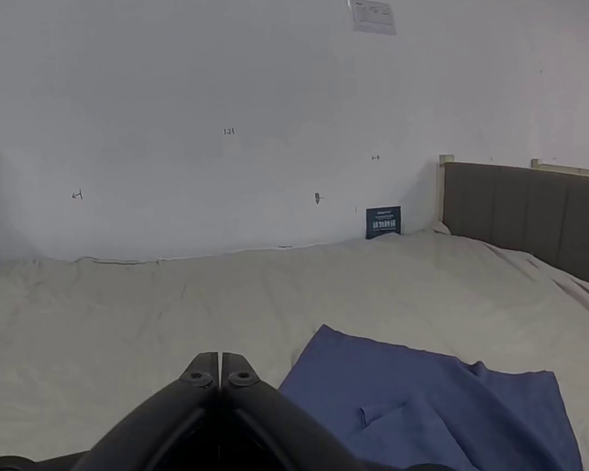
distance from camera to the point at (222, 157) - 113.9 centimeters
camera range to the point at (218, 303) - 72.6 centimeters
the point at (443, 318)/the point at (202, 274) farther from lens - The point at (202, 274)
